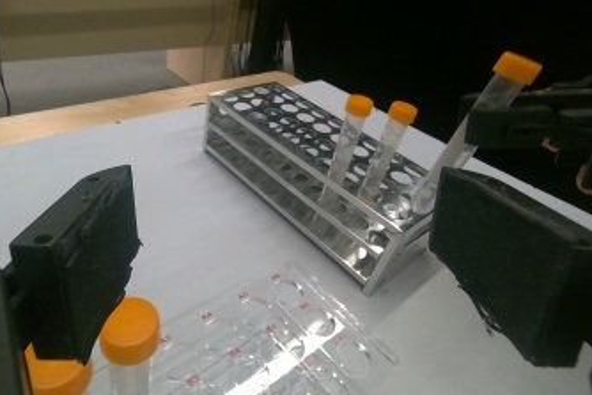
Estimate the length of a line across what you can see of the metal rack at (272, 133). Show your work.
Actual size ≈ 24.4 cm
Edges: (236, 91), (418, 252)
Size in pixels = sqrt((418 - 236)^2 + (252 - 91)^2) = 243 px
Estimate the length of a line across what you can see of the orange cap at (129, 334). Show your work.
Actual size ≈ 2.2 cm
Edges: (129, 298), (129, 364)
Size in pixels = 364 - 298 = 66 px
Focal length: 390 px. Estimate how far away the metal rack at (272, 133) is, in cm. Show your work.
Distance = focal length * actual size / size in pixels = 390 * 24.4 / 243 = 39.2 cm
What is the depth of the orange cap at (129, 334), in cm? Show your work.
Distance = focal length * actual size / size in pixels = 390 * 2.2 / 66 = 13.0 cm
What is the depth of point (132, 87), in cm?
211.9
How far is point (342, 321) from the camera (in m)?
0.206
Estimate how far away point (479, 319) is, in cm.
31.0
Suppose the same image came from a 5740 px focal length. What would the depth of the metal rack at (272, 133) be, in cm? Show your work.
Distance = focal length * actual size / size in pixels = 5740 * 24.4 / 243 = 576.4 cm
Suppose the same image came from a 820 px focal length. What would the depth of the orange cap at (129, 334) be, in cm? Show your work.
Distance = focal length * actual size / size in pixels = 820 * 2.2 / 66 = 27.3 cm
